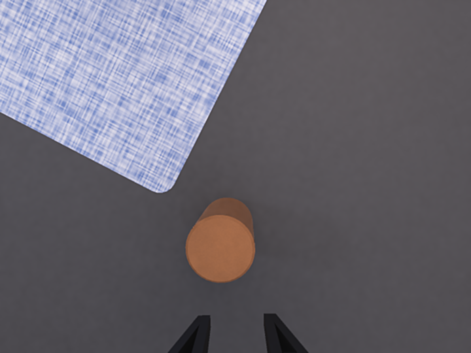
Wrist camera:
**Work out how the tool tip must move in its own frame to touch the cylinder.**
0.3 inches to the left; 0.3 inches up; 2.3 inches forward

**I need to center on pixel (443, 91). Shift left or right?
(a) left
(b) right**
(b) right

**Which way, and how far, should the hand shift sideways to be centered on pixel (104, 285)?
(a) 4.0 inches to the right
(b) 4.0 inches to the left**
(b) 4.0 inches to the left

**Along the direction of approach, how far does pixel (443, 91) lie ahead of the tips?
(a) 1.1 inches
(b) 2.3 inches
(c) 0.6 inches
(d) 4.6 inches**
(d) 4.6 inches

**What is the fingertip distance to pixel (290, 314)?
(a) 3.4 inches
(b) 5.6 inches**
(b) 5.6 inches

